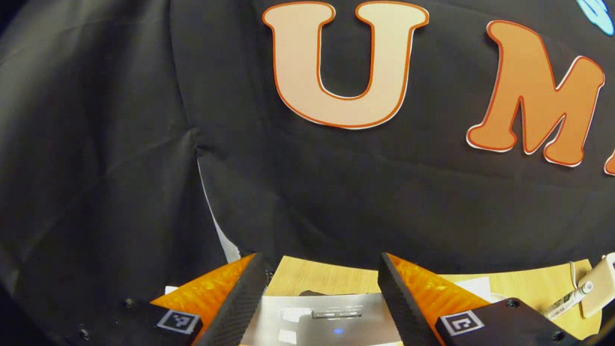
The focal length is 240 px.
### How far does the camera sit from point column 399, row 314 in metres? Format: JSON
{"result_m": 0.095}

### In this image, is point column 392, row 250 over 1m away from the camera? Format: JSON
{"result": false}

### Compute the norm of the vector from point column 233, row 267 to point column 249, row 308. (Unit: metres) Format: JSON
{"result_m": 0.030}

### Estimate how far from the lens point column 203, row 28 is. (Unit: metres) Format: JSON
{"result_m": 0.448}

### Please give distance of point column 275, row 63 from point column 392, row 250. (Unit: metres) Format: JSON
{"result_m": 0.630}

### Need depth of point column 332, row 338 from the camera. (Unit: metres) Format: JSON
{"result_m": 0.114}

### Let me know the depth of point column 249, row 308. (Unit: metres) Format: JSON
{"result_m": 0.111}

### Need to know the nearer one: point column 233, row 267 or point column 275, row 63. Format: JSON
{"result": "point column 233, row 267"}

